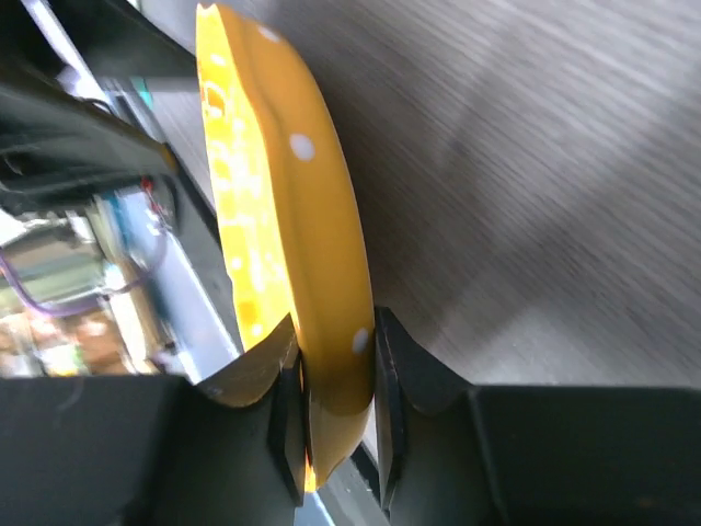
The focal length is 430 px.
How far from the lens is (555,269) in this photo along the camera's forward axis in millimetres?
113

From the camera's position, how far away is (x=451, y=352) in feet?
0.528

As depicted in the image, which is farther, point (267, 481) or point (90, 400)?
point (267, 481)

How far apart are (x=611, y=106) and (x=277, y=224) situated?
0.076m

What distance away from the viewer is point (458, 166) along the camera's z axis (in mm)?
129

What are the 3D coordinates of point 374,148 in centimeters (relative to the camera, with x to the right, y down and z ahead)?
(0.8, -4.2, 15.9)

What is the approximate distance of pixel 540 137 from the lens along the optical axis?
0.105 metres

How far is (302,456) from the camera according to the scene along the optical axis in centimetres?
11.4

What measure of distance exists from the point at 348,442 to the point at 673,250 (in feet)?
0.302

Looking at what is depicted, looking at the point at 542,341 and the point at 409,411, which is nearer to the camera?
the point at 409,411

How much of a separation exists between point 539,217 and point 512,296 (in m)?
0.027

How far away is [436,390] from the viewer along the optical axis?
0.246 feet

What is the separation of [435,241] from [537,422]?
0.118 m

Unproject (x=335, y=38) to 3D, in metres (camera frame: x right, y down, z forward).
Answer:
(-0.006, -0.082, 0.156)

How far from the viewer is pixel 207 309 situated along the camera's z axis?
49.7 cm

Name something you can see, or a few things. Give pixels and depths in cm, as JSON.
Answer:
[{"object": "orange plate", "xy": [296, 220], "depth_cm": 10.0}]

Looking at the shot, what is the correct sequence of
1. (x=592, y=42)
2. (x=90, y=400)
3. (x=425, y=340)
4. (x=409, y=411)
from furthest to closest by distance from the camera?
(x=425, y=340) → (x=592, y=42) → (x=409, y=411) → (x=90, y=400)

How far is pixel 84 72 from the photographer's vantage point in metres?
0.244
